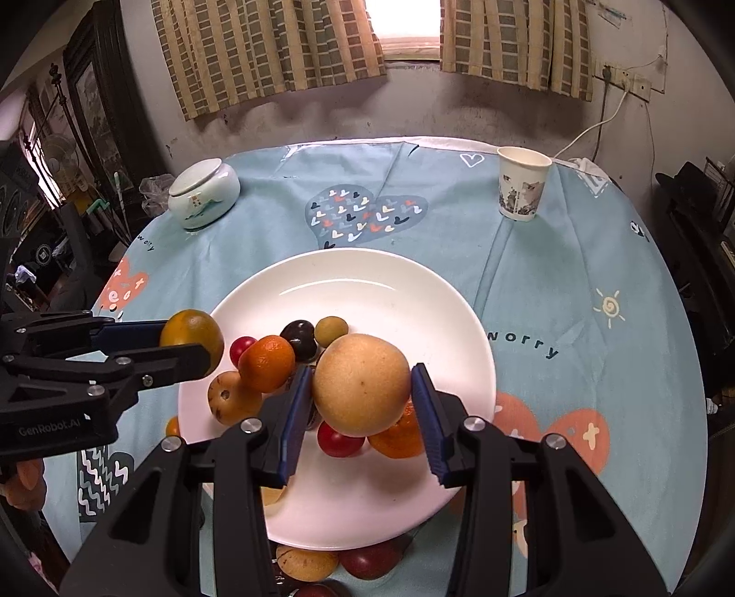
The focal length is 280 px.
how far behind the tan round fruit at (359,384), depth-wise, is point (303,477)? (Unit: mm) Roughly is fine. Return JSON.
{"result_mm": 70}
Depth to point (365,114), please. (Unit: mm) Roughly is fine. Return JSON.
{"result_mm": 855}
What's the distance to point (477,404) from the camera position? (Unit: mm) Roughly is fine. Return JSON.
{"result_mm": 171}
